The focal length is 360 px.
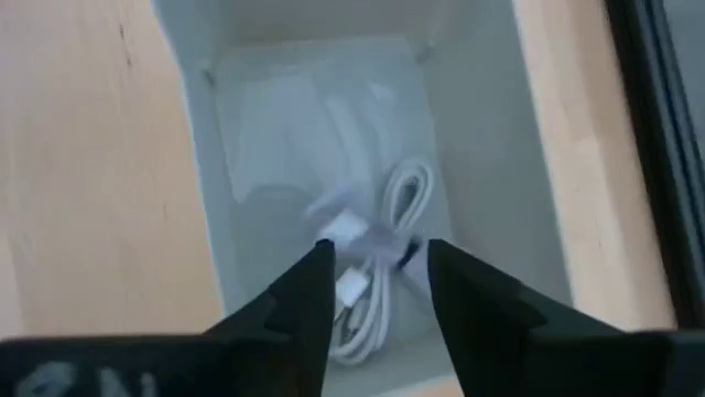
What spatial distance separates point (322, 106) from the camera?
0.20 m

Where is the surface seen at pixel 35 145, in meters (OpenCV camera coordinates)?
(-0.158, -0.027, 0.177)

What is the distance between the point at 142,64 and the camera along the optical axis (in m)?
0.19

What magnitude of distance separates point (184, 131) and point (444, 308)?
0.534 feet

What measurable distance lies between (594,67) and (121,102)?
280 mm

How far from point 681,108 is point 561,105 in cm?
7.7

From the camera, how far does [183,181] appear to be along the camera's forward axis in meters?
0.19

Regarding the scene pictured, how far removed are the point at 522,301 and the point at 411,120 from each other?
0.16 m

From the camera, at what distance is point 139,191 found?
7.34 inches

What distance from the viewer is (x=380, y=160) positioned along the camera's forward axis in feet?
0.68

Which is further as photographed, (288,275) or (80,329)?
(80,329)

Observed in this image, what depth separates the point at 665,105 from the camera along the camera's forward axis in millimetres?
222

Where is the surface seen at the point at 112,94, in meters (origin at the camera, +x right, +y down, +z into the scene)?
(-0.125, -0.054, 0.184)

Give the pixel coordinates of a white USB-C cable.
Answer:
[375, 265]

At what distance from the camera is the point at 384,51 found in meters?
0.21

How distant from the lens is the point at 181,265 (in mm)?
187

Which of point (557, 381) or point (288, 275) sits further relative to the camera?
point (288, 275)

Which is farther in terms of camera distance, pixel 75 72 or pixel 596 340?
pixel 75 72
